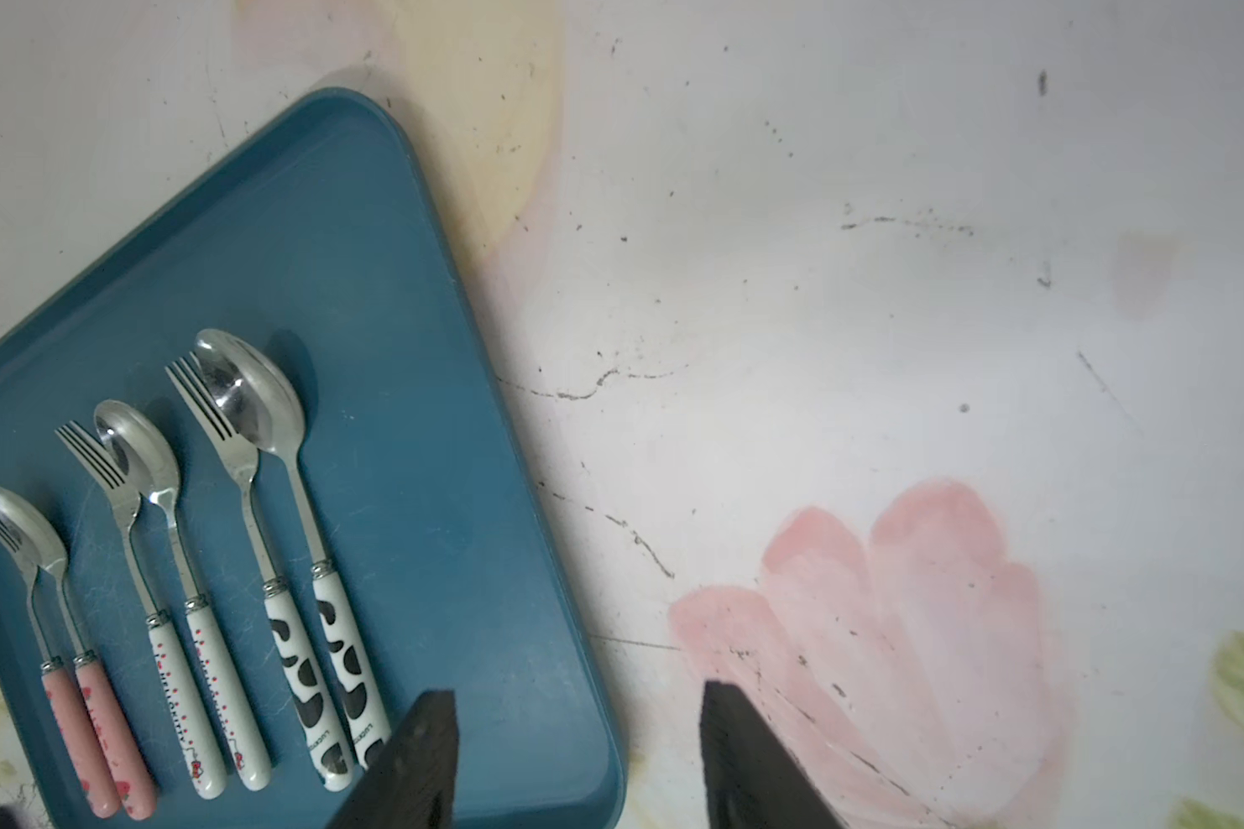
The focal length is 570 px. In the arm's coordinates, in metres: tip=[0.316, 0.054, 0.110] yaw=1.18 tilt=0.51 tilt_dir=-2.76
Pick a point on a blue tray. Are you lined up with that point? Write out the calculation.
Blue tray: pixel (297, 251)
Where the gripper would land: (683, 532)
Error right in the image ≈ -0.156 m
Error up in the image ≈ 0.090 m
Image right, in the arm's axes = (cos(yaw), sin(yaw)) = (cos(1.18), sin(1.18)) = (0.381, 0.925)
Image up, in the arm's axes = (-sin(yaw), cos(yaw)) = (-0.925, 0.381)
Move = error right * image right + error up * image up = -0.156 * (0.381, 0.925) + 0.090 * (-0.925, 0.381) = (-0.143, -0.110) m
New position = tip + move = (0.316, 0.054) + (-0.143, -0.110) = (0.173, -0.056) m
Length of the move = sqrt((-0.143)^2 + (-0.110)^2) = 0.180 m
Lined up (within 0.02 m)? 0.180 >= 0.02, so no
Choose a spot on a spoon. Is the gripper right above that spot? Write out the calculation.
Spoon: pixel (140, 450)
Where the gripper would land: (683, 532)
Error right in the image ≈ -0.241 m
Error up in the image ≈ 0.009 m
Image right, in the arm's axes = (cos(yaw), sin(yaw)) = (cos(1.18), sin(1.18)) = (0.381, 0.925)
Image up, in the arm's axes = (-sin(yaw), cos(yaw)) = (-0.925, 0.381)
Move = error right * image right + error up * image up = -0.241 * (0.381, 0.925) + 0.009 * (-0.925, 0.381) = (-0.100, -0.219) m
New position = tip + move = (0.316, 0.054) + (-0.100, -0.219) = (0.216, -0.165) m
Length of the move = sqrt((-0.100)^2 + (-0.219)^2) = 0.241 m
Lined up (within 0.02 m)? 0.241 >= 0.02, so no
